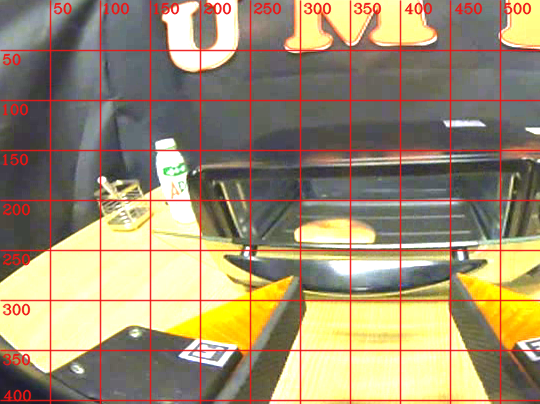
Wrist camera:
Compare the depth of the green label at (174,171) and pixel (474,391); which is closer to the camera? pixel (474,391)
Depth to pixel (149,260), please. 549 mm
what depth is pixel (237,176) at 302 mm
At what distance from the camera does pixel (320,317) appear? 323 mm
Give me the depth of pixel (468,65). 586 mm
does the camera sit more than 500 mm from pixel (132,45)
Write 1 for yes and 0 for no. 1
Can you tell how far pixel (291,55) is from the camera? 764 mm
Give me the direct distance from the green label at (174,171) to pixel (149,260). 221 mm
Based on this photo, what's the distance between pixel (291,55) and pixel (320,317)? 718 mm
